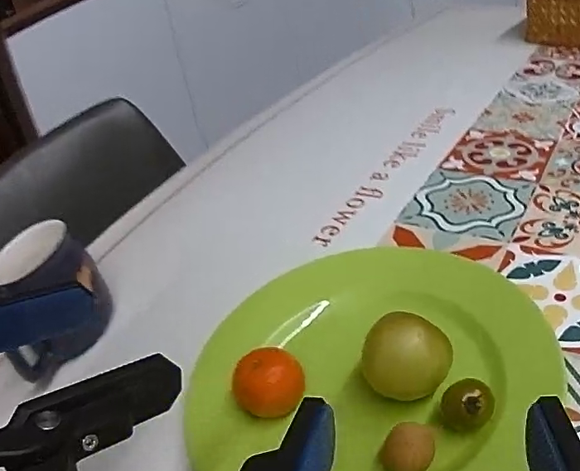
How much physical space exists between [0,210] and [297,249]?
13.95 inches

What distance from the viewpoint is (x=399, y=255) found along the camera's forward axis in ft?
1.157

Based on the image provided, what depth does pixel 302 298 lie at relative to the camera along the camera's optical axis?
1.150 ft

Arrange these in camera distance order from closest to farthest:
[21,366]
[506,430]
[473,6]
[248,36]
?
[506,430] < [21,366] < [473,6] < [248,36]

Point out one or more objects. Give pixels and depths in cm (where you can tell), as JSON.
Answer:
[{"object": "small brown fruit", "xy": [407, 450], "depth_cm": 22.7}, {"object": "large green fruit", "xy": [407, 355], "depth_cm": 25.0}, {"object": "small green tomato", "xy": [469, 403], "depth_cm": 23.2}, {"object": "green plate", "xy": [312, 324], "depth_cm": 33.9}, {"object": "dark blue mug", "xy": [50, 275]}]

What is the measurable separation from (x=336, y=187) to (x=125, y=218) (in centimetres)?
23.7

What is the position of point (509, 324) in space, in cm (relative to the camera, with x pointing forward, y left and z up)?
(28.0, -12.9, -5.3)

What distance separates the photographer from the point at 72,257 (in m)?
0.375

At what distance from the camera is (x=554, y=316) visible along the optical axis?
0.294 meters

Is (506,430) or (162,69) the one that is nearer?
(506,430)

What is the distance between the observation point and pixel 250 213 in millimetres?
491

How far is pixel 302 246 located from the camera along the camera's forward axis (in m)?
0.427

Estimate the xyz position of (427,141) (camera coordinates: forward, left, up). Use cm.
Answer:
(52.3, -14.3, 10.2)

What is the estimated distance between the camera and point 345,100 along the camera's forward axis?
0.672 meters

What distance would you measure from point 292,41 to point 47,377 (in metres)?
1.252

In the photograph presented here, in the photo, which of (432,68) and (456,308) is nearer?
(456,308)

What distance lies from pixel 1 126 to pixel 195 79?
488 millimetres

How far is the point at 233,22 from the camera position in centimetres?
123.3
